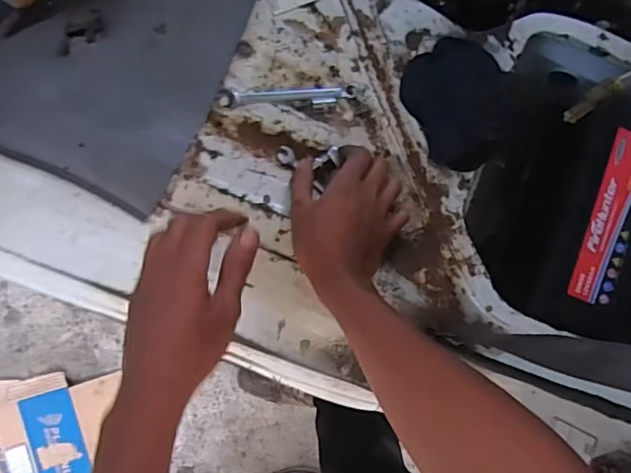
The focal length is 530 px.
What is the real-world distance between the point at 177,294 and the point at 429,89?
0.376 meters

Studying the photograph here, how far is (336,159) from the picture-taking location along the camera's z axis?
57.5 centimetres

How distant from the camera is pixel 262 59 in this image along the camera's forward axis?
589 millimetres

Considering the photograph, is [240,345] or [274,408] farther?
[274,408]

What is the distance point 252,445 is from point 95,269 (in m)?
0.886

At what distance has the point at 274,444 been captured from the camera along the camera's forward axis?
4.238 feet

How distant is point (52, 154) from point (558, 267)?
549mm

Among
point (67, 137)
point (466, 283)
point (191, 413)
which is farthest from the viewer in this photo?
point (191, 413)

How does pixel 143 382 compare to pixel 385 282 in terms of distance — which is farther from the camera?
pixel 385 282

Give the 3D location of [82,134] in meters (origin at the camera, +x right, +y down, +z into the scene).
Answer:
(-0.232, -0.102, 0.531)

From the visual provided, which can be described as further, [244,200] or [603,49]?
[603,49]

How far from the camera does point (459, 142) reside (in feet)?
1.960

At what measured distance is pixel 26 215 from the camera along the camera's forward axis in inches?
20.78

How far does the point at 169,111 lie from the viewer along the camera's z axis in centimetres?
55.8

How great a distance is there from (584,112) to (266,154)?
0.395m

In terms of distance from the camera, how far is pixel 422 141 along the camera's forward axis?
604 mm

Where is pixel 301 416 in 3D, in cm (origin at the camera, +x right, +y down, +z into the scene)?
(-3.3, 44.1, 129.4)

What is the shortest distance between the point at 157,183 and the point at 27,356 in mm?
911

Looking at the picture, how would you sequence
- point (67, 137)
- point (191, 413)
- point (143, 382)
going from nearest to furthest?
point (143, 382) → point (67, 137) → point (191, 413)

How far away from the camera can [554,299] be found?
57.9 centimetres

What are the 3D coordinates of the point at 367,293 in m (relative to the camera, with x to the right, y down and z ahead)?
(0.047, 0.051, 0.466)

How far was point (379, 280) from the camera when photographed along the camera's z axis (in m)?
0.555

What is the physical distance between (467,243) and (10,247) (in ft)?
1.585
